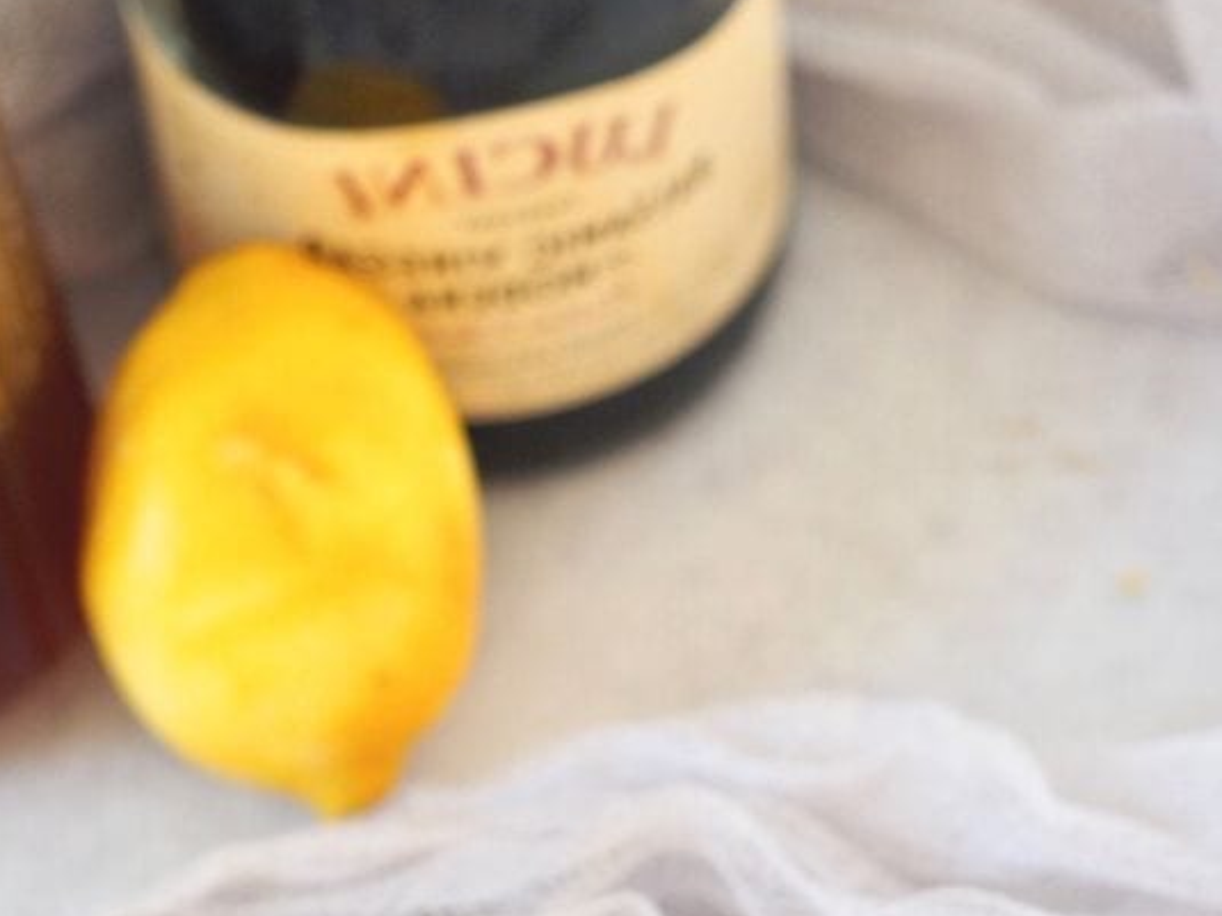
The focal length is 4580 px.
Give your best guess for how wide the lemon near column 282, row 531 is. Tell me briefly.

Looks like 5.5 cm.

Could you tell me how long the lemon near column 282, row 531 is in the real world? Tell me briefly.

Roughly 7.9 cm at its longest.

